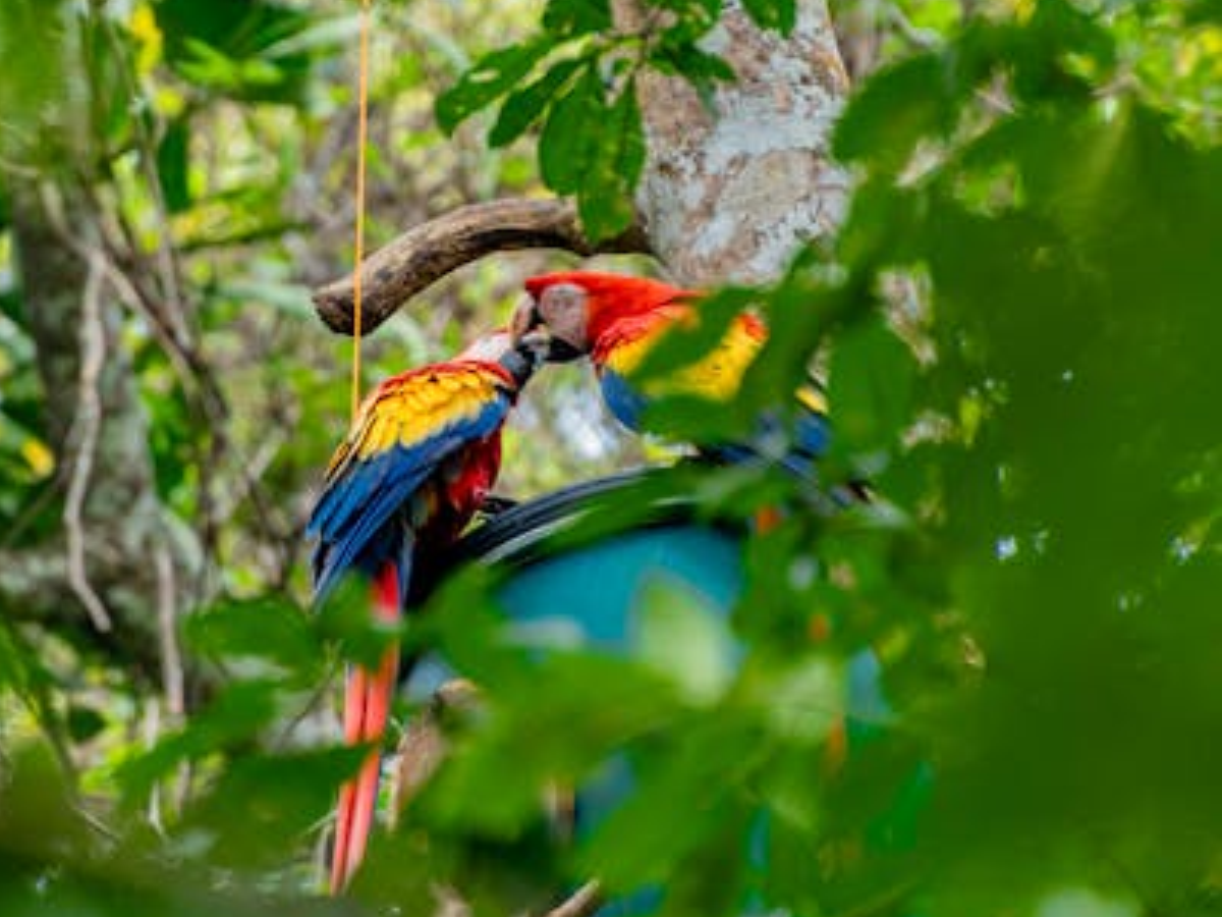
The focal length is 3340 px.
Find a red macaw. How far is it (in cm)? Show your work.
Pixel: (404, 515)
Endpoints: (331, 887), (484, 337)
Size in pixels = sqrt((484 - 331)^2 + (887 - 337)^2) = 571 px
Actual size ≈ 72.3 cm
Depth = focal length * actual size / size in pixels = 3340 * 72.3 / 571 = 422.9 cm
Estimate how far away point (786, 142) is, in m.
4.413
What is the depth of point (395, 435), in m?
4.214
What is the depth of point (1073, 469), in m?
2.259
